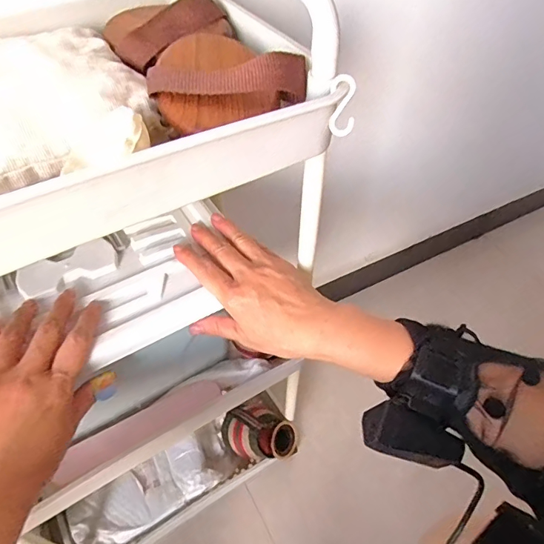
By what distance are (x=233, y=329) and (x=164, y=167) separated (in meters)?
0.169

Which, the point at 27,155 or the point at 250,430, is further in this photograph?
the point at 250,430

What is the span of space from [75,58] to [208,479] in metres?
0.579

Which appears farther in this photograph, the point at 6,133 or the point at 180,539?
the point at 180,539

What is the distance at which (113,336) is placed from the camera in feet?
1.136

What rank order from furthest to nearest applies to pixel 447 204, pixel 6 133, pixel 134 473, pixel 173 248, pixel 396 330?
pixel 447 204, pixel 134 473, pixel 173 248, pixel 396 330, pixel 6 133

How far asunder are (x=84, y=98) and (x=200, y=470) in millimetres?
563

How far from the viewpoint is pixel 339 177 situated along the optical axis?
2.659 feet

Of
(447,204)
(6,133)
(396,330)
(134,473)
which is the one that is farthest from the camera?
(447,204)

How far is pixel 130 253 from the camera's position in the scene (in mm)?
400

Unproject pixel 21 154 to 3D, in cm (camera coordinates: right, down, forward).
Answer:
(-13.9, -6.5, 24.1)

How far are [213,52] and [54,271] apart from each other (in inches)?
8.93

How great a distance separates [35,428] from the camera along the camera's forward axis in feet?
0.927

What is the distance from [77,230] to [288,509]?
2.032 feet

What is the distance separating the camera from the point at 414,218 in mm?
876

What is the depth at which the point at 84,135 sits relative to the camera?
251 millimetres

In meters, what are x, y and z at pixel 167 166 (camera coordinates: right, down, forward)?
(-0.057, -0.058, 0.239)

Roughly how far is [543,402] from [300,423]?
1.671 feet

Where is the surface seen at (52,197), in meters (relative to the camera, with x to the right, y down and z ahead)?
(-0.116, -0.039, 0.230)

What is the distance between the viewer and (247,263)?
37.2cm

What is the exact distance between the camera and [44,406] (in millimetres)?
292

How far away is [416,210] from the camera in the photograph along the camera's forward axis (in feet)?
2.854

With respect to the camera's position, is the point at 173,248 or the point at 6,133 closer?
the point at 6,133
